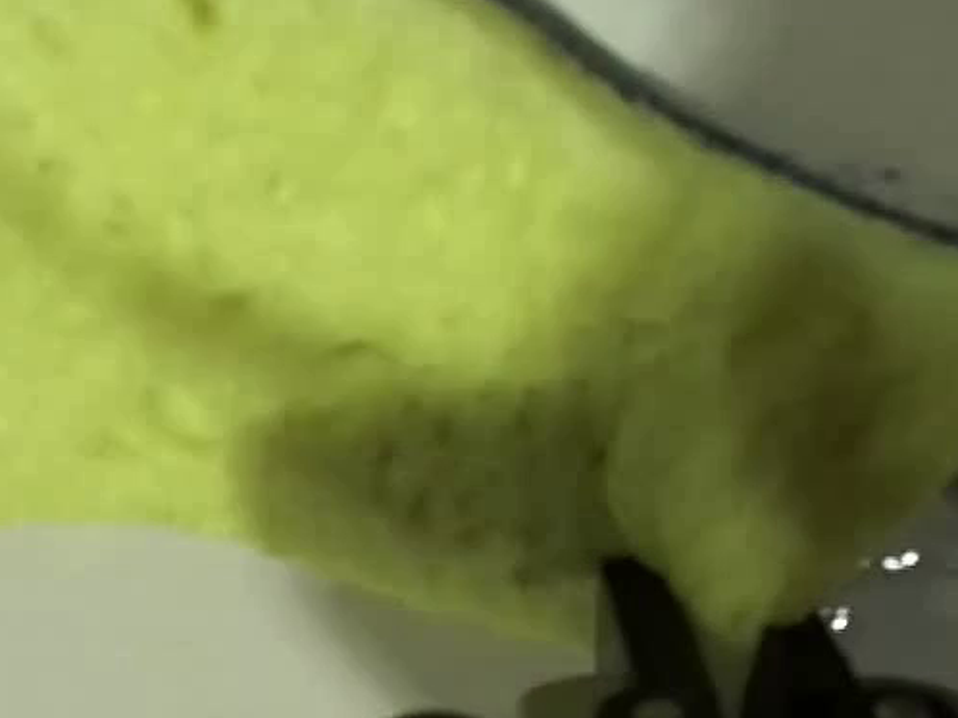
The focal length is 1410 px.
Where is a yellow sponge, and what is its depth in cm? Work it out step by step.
Location: (231, 176)
Opposite edges: (409, 607), (541, 2)
Size in the image = √((541 − 409)² + (607 − 2)²) = 619 px
Actual size ≈ 7.2 cm
Depth = focal length × actual size ÷ size in the image = 1410 × 7.2 ÷ 619 = 16.4 cm
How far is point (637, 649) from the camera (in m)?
0.146
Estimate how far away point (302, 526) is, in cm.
17.4
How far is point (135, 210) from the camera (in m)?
0.160
